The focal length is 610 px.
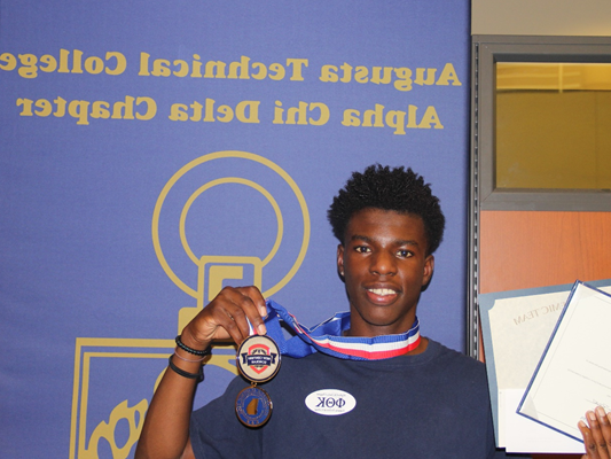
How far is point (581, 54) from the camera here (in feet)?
6.96

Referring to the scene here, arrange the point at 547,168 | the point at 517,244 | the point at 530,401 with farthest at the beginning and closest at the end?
the point at 547,168
the point at 517,244
the point at 530,401

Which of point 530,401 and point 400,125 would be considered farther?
point 400,125

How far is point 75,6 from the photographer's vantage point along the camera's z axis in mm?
2238

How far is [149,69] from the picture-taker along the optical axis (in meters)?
2.20

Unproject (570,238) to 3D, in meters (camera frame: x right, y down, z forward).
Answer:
(0.92, 0.03, 2.09)

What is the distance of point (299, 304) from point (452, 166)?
2.37 feet

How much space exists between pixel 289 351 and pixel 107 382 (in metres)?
0.70

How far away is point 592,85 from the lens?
3.56 metres

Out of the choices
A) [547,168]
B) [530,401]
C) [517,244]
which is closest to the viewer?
[530,401]

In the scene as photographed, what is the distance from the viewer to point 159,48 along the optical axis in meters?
2.21

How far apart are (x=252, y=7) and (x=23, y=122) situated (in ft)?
3.00

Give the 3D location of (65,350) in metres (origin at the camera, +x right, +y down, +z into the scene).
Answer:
(-0.82, 0.42, 2.12)

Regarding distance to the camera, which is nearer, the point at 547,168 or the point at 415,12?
the point at 415,12

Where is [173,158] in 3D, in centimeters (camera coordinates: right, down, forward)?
(-46, -25, 217)

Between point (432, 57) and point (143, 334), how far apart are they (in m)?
1.41

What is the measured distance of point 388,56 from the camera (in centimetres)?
217

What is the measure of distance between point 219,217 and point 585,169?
6.77ft

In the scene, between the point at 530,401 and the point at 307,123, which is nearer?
the point at 530,401

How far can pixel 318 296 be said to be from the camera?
2.13 m

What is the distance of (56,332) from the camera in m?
2.13

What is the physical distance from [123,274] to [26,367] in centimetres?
45

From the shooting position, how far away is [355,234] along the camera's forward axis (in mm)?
1877
